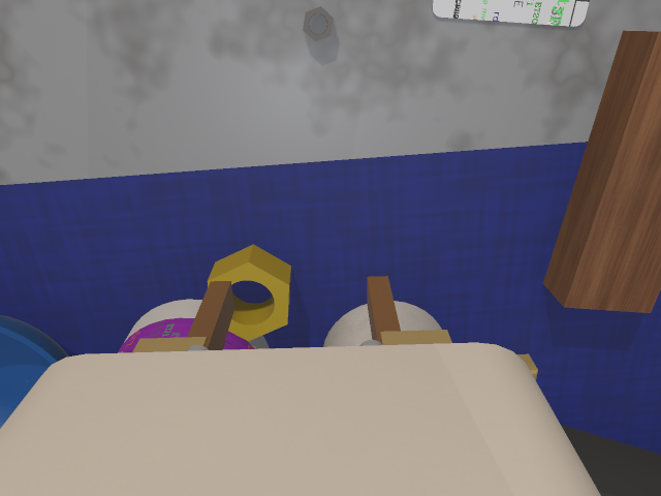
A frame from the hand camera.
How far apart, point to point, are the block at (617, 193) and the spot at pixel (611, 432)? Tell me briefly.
Best guess: 146 mm.
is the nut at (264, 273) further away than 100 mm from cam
Yep
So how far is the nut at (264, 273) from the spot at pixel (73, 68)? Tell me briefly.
~100 mm
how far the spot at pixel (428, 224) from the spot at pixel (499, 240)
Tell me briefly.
About 32 mm apart.
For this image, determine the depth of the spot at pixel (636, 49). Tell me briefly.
Maybe 164 mm.
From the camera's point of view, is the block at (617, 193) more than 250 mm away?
Nope
